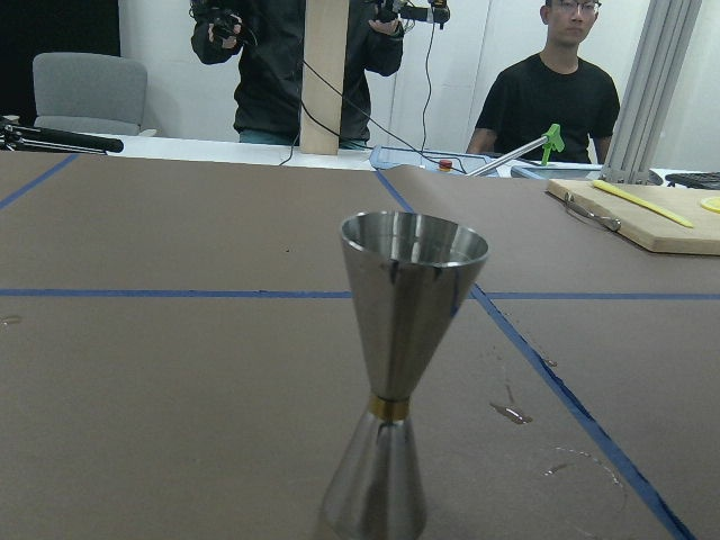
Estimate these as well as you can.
(1) What's the straight distance from the steel jigger @ (410, 326) over to point (629, 192)?
A) 11.3 cm
B) 20.5 cm
C) 67.1 cm
D) 37.1 cm
Solution: C) 67.1 cm
(2) Between point (145, 186) and point (60, 92), how far is it?
A) 317.0 cm
B) 186.3 cm
Solution: B) 186.3 cm
(3) Find how much deeper point (569, 290) is than the steel jigger @ (410, 326) in this image.
A) 40.1 cm
B) 27.6 cm
Solution: B) 27.6 cm
(4) Compared with point (60, 92), is point (307, 351) farther from the camera?
A) No
B) Yes
Solution: A) No
(5) Does point (384, 311) appear deeper in the image than point (145, 186)?
A) Yes
B) No
Solution: B) No
(6) How far apart, point to point, are point (434, 284) and point (307, 351)?
A) 26.4 cm
B) 8.4 cm
C) 18.1 cm
D) 12.3 cm
Solution: C) 18.1 cm
(7) If you measured from the camera, would point (434, 284) or point (629, 192) be closer?
A) point (434, 284)
B) point (629, 192)
Solution: A) point (434, 284)
